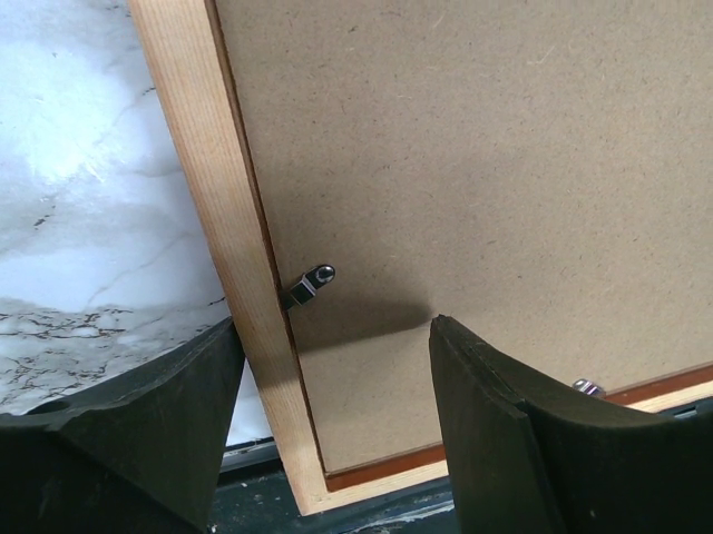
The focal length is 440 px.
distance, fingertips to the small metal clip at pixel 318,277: 2.0 centimeters
